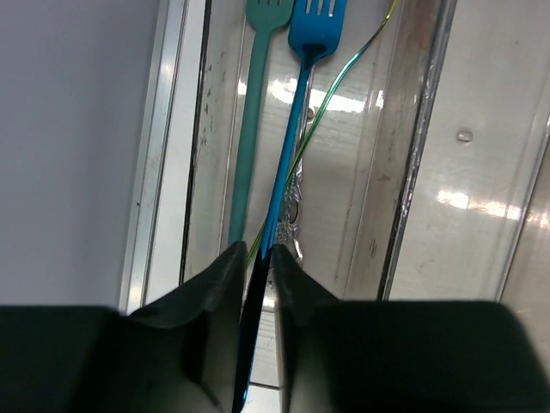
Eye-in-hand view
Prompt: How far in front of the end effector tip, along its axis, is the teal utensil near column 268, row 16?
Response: 0.093 m

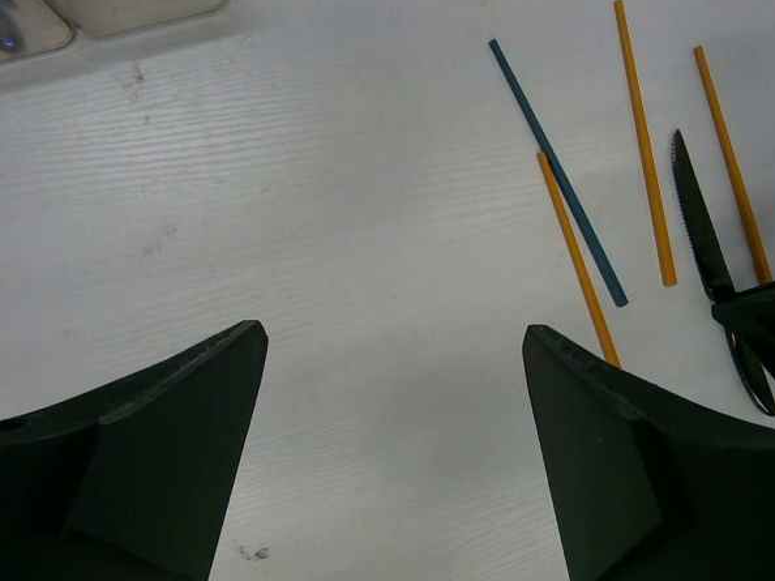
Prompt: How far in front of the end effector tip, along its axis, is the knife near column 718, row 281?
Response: 0.136 m

